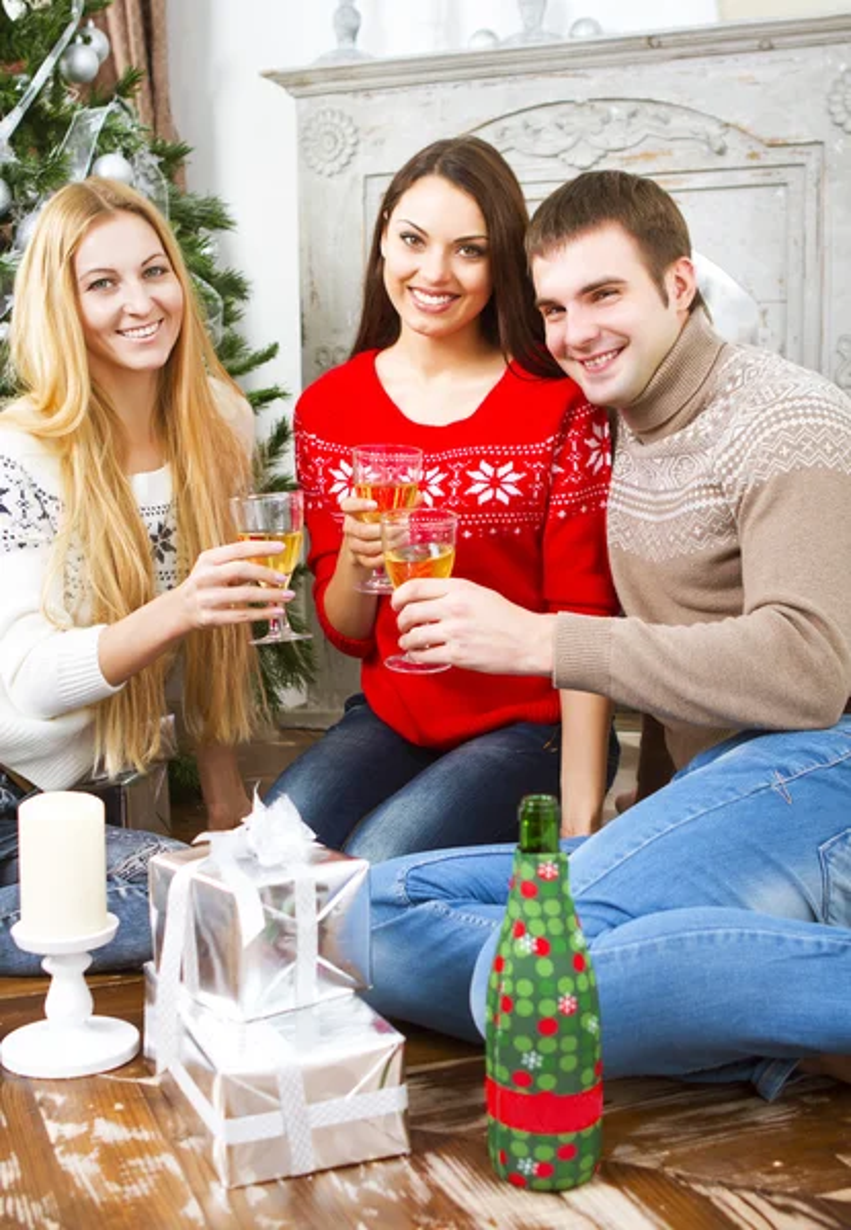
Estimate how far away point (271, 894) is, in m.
1.480
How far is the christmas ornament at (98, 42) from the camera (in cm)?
306.2
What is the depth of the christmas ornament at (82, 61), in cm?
301.8
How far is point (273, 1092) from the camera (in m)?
1.422
